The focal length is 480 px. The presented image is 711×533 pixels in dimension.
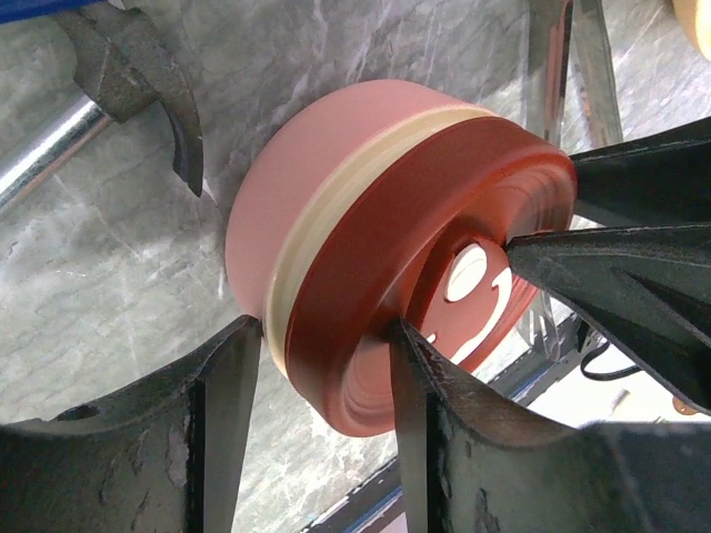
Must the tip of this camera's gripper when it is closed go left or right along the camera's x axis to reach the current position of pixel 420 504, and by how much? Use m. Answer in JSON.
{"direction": "right", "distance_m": 0.022}

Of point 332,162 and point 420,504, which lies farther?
point 332,162

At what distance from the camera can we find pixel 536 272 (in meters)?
0.161

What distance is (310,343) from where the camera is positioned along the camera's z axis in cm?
12.8

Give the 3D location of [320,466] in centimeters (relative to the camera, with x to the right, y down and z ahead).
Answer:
(-2.3, 13.3, 31.5)

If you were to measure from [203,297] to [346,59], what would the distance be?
0.324ft

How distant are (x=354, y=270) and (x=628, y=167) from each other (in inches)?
4.29

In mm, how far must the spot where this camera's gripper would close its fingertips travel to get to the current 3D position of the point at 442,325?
39

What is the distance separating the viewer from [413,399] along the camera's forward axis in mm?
96

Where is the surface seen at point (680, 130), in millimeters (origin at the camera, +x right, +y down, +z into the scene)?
(105, -44, 158)

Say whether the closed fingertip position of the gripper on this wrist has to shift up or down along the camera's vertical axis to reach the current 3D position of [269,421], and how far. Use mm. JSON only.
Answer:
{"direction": "down", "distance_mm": 63}

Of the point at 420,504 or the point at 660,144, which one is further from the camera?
the point at 660,144

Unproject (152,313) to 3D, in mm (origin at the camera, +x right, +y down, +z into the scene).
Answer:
(-72, 17, 168)

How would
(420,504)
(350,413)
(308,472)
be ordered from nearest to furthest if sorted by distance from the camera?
(420,504) < (350,413) < (308,472)

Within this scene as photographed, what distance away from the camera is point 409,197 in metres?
0.120

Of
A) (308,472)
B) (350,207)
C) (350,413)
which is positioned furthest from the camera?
(308,472)

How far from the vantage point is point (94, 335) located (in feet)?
0.524

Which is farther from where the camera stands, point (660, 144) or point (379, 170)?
point (660, 144)

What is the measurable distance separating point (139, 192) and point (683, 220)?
0.183 metres

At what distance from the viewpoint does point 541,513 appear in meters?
0.045

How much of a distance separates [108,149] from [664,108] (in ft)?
1.132

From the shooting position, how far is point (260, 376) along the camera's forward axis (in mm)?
226

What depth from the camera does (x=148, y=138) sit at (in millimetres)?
135

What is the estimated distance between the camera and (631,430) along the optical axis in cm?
3.4

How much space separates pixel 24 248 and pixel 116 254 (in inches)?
0.97

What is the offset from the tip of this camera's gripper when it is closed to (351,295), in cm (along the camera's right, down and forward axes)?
(0.9, -1.1, -2.9)

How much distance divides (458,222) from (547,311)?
29.6 centimetres
